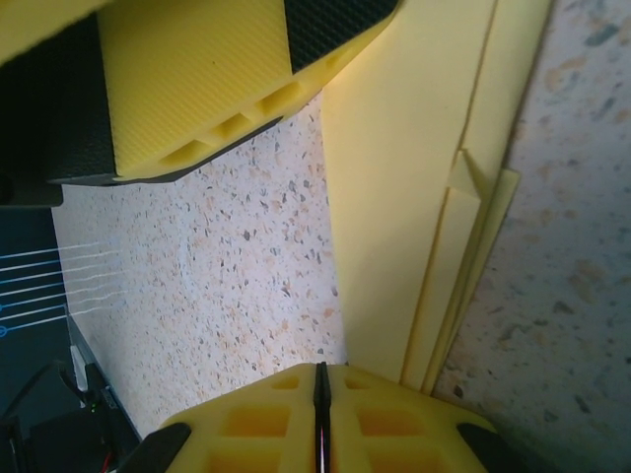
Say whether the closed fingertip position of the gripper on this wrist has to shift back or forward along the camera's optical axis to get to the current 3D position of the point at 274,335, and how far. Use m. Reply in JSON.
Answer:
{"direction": "forward", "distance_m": 0.027}

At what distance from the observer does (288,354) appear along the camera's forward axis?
0.115m

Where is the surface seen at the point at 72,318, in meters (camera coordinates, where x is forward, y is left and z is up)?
(0.553, 0.354, -0.113)

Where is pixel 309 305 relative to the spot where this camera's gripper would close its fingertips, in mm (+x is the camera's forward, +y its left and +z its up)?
(10, 3, 17)

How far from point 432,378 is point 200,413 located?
0.043 metres

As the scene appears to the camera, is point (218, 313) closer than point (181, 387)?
Yes

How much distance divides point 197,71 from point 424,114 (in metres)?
0.042

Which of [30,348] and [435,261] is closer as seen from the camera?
[435,261]

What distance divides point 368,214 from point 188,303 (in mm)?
121

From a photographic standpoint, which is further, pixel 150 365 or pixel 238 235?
pixel 150 365

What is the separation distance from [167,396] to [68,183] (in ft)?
0.605

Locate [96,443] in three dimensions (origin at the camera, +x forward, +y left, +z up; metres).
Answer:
(0.347, 0.201, -0.185)

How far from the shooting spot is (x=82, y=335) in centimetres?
50.1

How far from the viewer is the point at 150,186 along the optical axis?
190mm

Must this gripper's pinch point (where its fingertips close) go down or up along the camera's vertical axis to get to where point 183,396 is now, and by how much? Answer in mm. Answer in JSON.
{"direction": "down", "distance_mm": 48}

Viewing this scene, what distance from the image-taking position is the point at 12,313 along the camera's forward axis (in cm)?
57.1

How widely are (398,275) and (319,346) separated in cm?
3.7

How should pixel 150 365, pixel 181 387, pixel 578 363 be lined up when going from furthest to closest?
1. pixel 150 365
2. pixel 181 387
3. pixel 578 363

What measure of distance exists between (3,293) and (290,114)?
0.661 meters

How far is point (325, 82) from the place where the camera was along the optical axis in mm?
81

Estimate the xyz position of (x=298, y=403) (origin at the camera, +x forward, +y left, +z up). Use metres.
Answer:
(0.069, 0.003, -0.029)

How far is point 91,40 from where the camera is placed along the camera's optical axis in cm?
7.3

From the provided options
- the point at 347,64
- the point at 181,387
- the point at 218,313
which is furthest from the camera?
the point at 181,387

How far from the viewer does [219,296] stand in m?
0.147

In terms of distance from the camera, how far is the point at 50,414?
598 millimetres

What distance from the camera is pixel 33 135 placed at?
0.254 feet

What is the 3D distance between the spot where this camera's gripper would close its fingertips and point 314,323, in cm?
1.6
